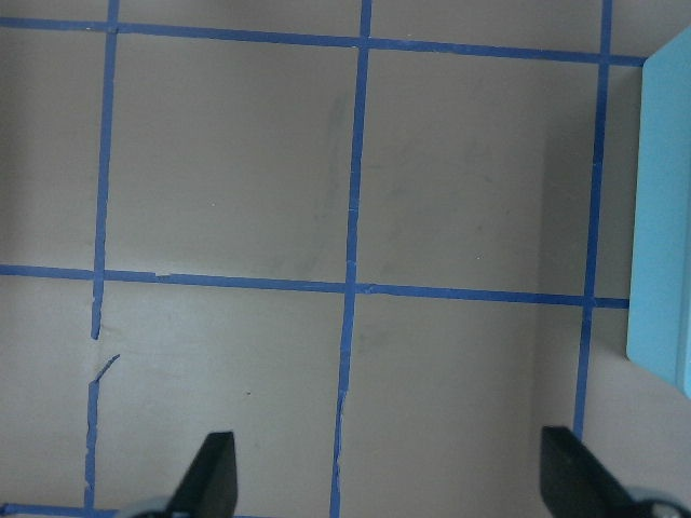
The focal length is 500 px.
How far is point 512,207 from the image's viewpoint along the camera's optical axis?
1.621ft

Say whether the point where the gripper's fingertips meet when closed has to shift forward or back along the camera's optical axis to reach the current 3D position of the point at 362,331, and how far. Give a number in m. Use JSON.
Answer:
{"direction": "forward", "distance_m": 0.336}

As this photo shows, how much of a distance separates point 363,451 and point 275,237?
0.758 feet

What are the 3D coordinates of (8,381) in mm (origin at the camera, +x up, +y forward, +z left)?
(-124, 490, 340)

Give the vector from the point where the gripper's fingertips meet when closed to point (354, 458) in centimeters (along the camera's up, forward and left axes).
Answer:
(-14.3, 34.1, 0.8)

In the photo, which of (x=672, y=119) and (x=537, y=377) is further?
(x=537, y=377)

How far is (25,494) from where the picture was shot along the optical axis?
0.496m

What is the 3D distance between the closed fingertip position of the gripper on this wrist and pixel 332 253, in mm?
340

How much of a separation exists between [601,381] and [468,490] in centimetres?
17.5

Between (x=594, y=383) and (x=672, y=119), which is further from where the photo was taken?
(x=594, y=383)

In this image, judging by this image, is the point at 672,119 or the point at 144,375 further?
the point at 144,375

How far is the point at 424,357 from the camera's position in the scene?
1.635 feet

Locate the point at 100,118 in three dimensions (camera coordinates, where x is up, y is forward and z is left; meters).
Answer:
(0.133, 0.482, 0.243)

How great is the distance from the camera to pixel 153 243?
19.22 inches

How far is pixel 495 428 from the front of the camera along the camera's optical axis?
503 millimetres

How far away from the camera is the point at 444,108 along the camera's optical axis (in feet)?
1.603

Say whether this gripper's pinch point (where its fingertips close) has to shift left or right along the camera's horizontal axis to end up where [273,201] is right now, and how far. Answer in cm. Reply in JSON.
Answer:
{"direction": "left", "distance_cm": 8.8}

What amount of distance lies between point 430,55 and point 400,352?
0.293m

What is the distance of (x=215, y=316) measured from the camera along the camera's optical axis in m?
0.493

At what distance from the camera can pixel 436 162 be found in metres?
0.491

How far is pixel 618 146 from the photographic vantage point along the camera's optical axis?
0.494 m

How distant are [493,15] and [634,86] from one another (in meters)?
0.156

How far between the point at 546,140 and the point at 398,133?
5.76 inches

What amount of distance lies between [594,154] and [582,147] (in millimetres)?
14

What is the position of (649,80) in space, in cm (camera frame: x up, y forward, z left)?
(17.0, 48.1, -28.8)
